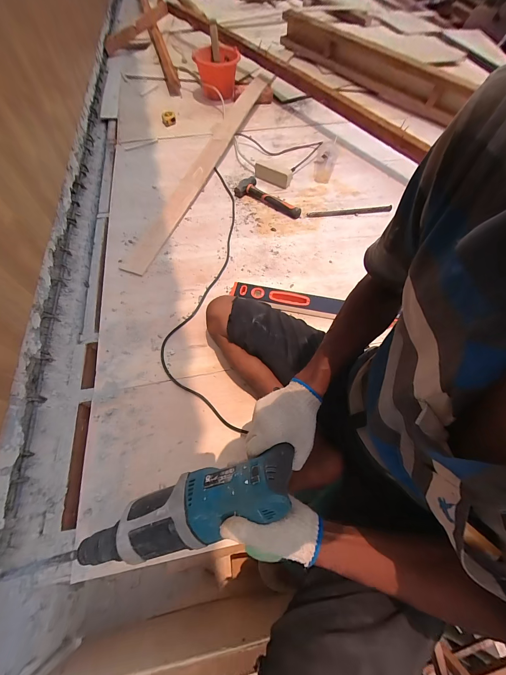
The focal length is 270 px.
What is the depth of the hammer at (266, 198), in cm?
106.2
